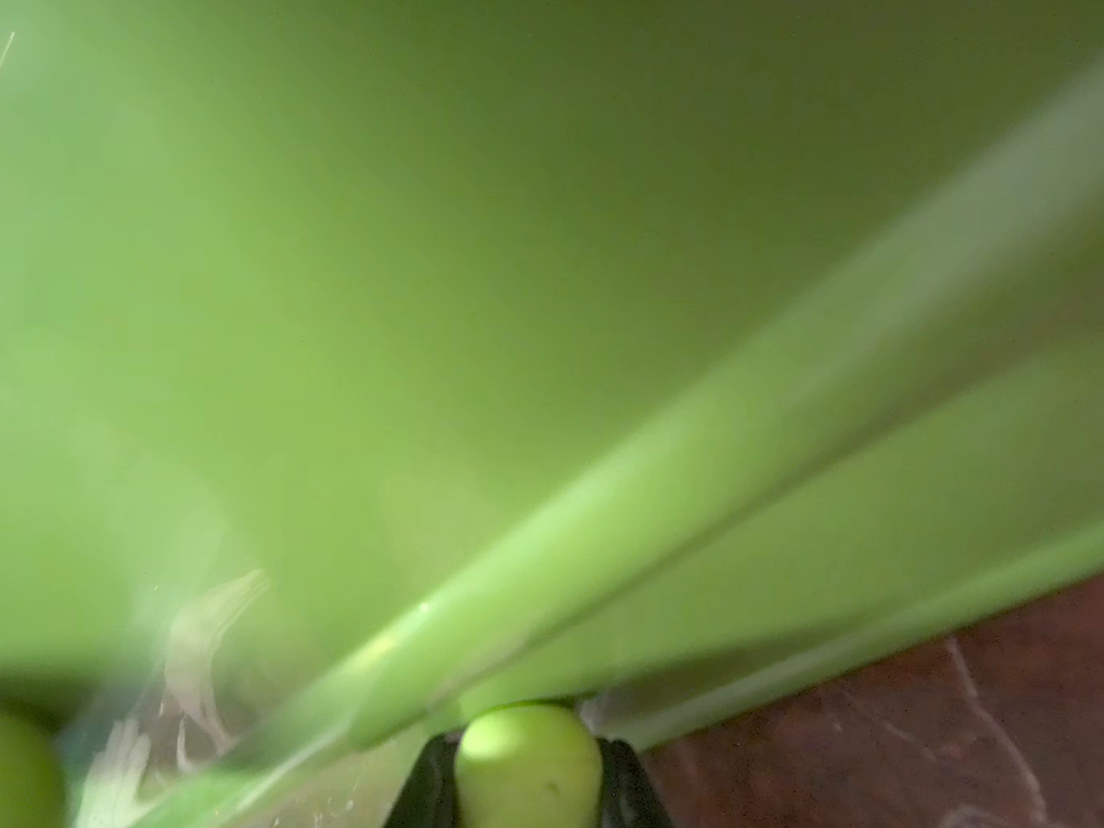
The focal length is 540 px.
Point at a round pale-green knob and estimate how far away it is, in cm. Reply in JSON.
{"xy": [527, 789], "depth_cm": 7.7}
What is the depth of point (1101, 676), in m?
0.07
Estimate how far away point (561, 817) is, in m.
0.08
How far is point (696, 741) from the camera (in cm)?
11.0
